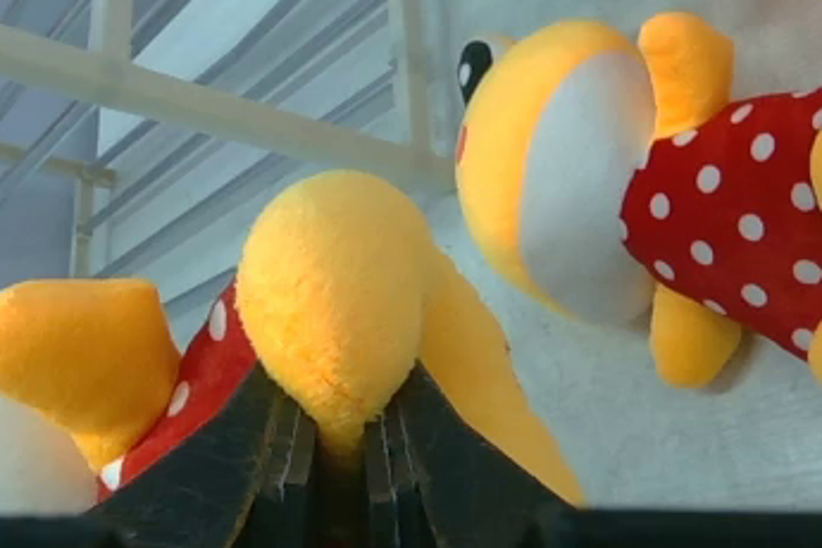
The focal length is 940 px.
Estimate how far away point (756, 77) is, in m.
0.354
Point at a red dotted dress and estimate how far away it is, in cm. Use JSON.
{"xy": [723, 222], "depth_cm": 28.6}
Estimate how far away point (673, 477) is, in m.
0.348
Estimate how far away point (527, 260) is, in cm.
33.5
